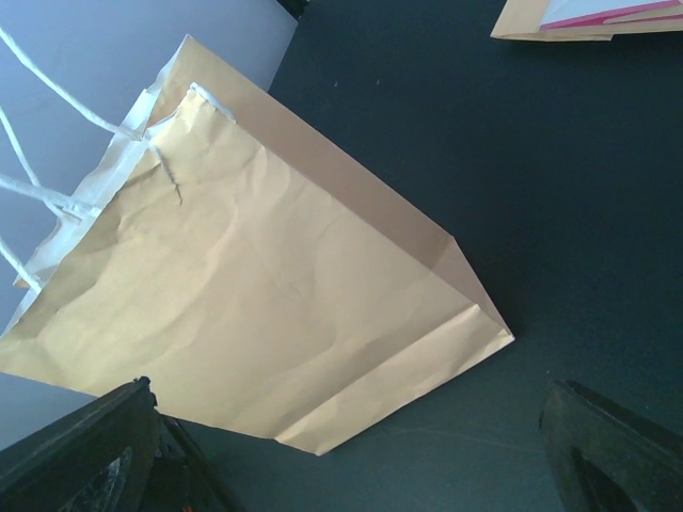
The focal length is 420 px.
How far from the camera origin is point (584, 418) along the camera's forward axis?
0.253ft

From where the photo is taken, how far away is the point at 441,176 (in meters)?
0.411

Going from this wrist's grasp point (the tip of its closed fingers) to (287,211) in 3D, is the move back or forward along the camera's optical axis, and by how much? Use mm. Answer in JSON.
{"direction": "forward", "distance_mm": 99}

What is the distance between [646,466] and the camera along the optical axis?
2.45 inches

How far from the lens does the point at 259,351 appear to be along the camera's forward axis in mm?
258

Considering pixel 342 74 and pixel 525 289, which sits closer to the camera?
pixel 525 289

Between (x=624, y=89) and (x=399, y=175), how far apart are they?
208mm

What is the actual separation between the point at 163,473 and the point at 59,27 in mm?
618

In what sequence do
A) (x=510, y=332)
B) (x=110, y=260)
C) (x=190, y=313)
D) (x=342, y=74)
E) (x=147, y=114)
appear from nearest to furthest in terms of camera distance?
1. (x=147, y=114)
2. (x=110, y=260)
3. (x=190, y=313)
4. (x=510, y=332)
5. (x=342, y=74)

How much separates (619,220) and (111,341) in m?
0.339

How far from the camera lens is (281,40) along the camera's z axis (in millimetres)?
808

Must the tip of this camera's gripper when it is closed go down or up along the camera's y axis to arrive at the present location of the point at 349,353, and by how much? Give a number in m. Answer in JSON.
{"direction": "down", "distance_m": 0.030}

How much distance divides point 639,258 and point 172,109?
0.296 meters

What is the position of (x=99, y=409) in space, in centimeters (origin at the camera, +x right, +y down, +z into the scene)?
(-4.4, 2.8, 7.6)

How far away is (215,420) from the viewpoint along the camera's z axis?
11.92 inches

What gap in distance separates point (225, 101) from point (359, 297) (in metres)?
0.124

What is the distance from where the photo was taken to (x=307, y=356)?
0.270 m

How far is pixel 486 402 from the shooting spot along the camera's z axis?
0.311 meters

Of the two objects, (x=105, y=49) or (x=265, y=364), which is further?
(x=105, y=49)

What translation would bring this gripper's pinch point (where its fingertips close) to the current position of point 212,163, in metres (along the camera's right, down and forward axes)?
(-0.054, -0.072, 0.078)

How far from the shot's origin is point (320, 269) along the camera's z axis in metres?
0.221

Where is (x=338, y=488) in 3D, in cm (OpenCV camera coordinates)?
(0.1, 20.5, 36.9)

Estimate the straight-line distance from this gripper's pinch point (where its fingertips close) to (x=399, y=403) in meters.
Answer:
0.264

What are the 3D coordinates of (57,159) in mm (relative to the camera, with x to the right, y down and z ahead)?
(-419, -147, 618)

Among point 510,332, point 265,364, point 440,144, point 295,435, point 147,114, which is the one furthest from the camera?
point 440,144

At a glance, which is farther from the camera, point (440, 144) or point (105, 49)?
point (105, 49)

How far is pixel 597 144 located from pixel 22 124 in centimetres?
70.5
